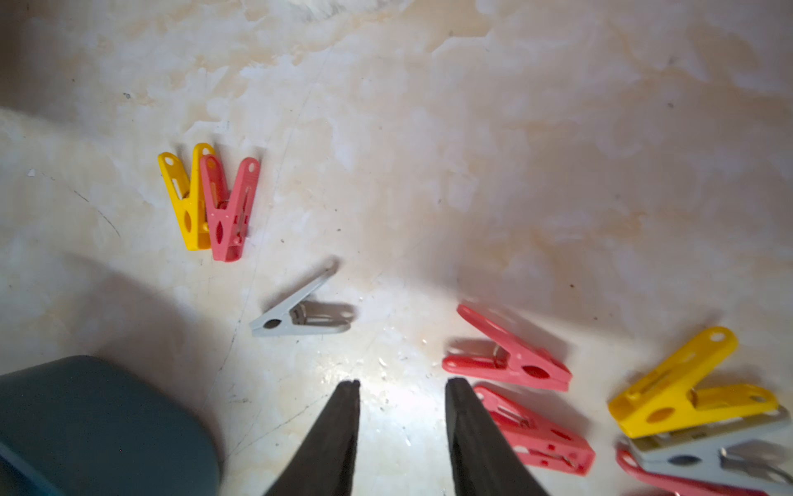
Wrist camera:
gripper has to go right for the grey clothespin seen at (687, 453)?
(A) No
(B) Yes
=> B
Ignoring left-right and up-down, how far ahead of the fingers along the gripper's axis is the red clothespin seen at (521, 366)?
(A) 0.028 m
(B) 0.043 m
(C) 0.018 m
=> A
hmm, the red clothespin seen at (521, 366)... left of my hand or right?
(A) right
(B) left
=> A
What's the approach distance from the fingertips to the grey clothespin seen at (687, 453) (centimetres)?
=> 0.7 cm
